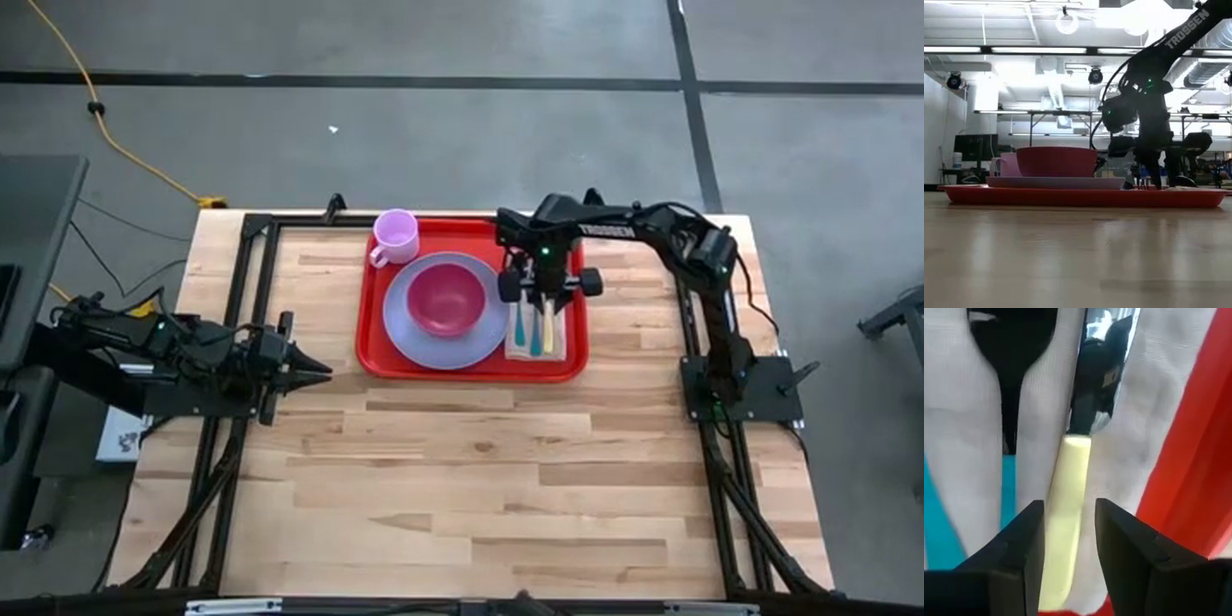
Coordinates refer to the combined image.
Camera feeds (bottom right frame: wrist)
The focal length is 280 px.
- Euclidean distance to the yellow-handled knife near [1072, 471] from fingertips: 1.7 centimetres
